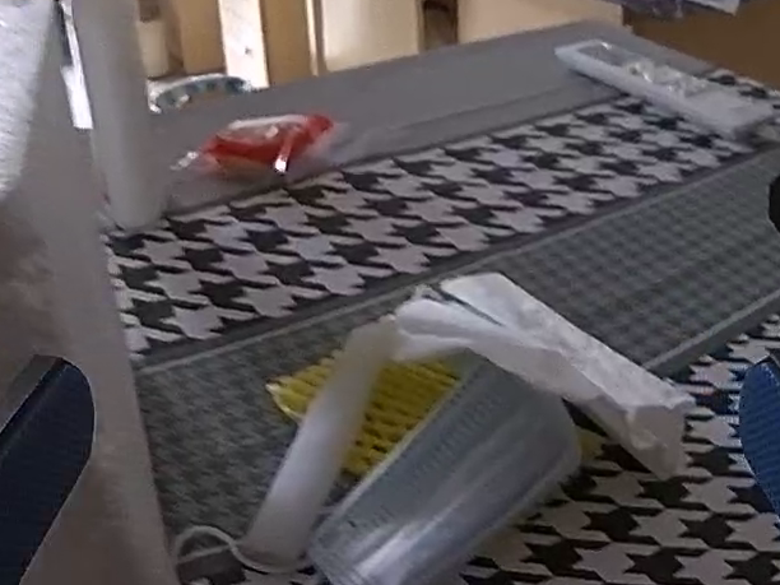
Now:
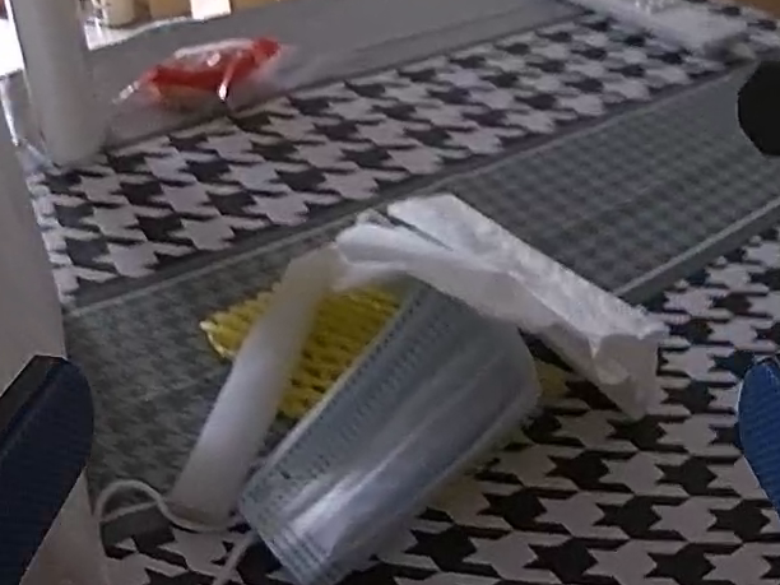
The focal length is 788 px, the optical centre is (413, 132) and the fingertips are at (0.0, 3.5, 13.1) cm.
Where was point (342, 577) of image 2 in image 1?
out of view
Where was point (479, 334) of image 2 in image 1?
[528, 403]
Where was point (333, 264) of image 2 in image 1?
[392, 336]
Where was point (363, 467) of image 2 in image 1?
[422, 518]
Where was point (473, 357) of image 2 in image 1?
[521, 423]
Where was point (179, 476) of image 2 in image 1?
[250, 523]
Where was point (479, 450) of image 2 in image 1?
[525, 506]
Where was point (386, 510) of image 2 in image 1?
[442, 557]
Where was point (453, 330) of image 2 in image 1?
[506, 400]
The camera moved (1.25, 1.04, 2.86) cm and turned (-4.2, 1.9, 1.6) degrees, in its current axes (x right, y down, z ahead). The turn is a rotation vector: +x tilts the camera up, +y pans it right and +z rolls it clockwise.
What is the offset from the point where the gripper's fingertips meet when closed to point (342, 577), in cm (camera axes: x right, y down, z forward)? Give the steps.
Match in image 1: out of view, so can't triangulate
Estimated depth ≈ 18.3 cm
Right of the camera ≈ -1.9 cm
Down from the camera ≈ 11.7 cm
From the fingertips = (right, down, depth) - fingertips = (-1.9, 11.7, 18.3) - (0.0, 3.5, 13.1) = (-1.9, 8.2, 5.2) cm
Would the fingertips close on that exact spot? no
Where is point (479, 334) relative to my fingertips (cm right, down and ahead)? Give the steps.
Match in image 1: (528, 403)
Lens distortion: too large to triangulate
Estimated depth ≈ 21.3 cm
Right of the camera = (x - centre x) · depth / focal length = (479 - 413) · 21.3 / 788 = 1.8 cm
Down from the camera = (y - centre y) · depth / focal length = (334 - 132) · 21.3 / 788 = 5.5 cm
From the fingertips = (right, down, depth) - fingertips = (1.8, 5.5, 21.3) - (0.0, 3.5, 13.1) = (1.8, 2.0, 8.2) cm
Would the fingertips close on that exact spot? no
